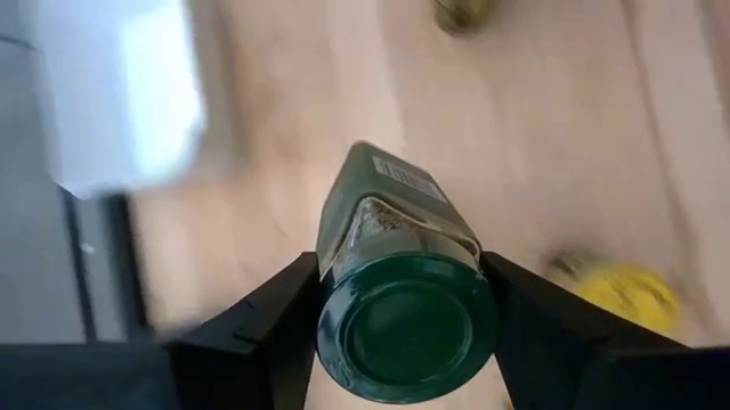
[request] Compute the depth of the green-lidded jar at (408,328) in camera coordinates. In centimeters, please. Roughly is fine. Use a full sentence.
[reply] The depth of the green-lidded jar at (408,328) is 8 cm.
